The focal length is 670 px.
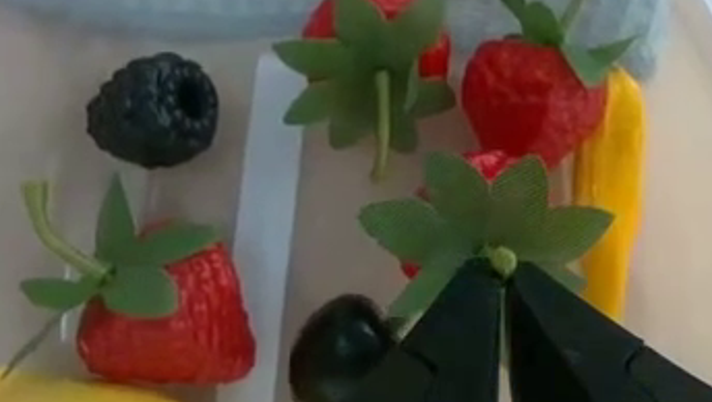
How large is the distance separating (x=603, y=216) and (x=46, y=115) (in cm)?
12.5

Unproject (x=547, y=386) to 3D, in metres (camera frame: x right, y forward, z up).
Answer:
(0.023, 0.078, -0.022)

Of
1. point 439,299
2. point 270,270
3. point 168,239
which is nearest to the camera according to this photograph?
point 439,299

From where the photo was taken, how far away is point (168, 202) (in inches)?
6.30

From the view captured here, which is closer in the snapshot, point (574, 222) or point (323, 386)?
point (574, 222)

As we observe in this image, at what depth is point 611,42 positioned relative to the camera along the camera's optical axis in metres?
0.143

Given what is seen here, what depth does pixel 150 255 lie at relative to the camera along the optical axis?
4.99 inches

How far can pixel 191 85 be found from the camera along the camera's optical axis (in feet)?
0.466

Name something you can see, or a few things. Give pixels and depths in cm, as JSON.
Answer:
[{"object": "blackberry", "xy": [154, 108], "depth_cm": 13.8}]

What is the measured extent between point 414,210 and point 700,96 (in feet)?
0.346

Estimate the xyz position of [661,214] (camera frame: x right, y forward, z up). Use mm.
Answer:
(78, 164, -4)

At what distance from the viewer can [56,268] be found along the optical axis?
0.159m

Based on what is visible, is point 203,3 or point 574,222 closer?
point 574,222

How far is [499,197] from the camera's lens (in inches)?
4.11

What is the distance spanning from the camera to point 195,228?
13.2 cm

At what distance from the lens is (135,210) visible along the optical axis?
16.0 centimetres

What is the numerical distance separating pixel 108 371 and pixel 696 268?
13.6cm

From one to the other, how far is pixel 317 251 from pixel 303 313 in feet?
0.047
